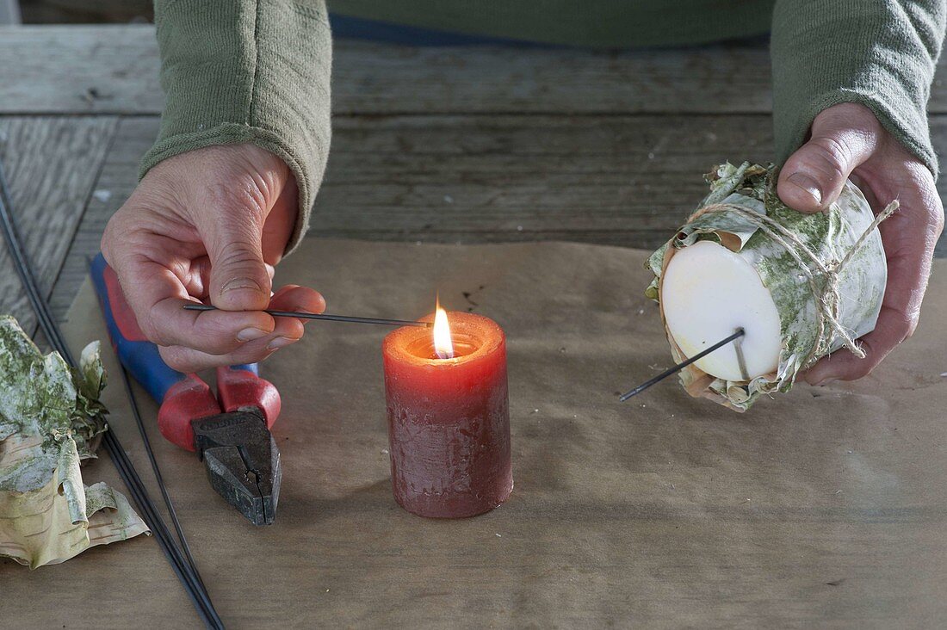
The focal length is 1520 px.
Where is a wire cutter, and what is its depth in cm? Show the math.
Location: (204, 411)
Endpoints: (90, 263), (277, 497)
Size in the image = √((277 − 90)² + (497 − 263)²) = 300 px
Actual size ≈ 15.1 cm
Depth = focal length × actual size ÷ size in the image = 1520 × 15.1 ÷ 300 = 76.5 cm
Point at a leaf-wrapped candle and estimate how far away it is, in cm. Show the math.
Location: (767, 283)
Endpoints: (671, 348), (896, 204)
Size in the image = √((896 − 671)² + (348 − 204)²) = 267 px
Actual size ≈ 12.6 cm
Depth = focal length × actual size ÷ size in the image = 1520 × 12.6 ÷ 267 = 71.7 cm
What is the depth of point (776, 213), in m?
0.72
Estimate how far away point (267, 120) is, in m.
0.80
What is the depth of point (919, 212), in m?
0.78
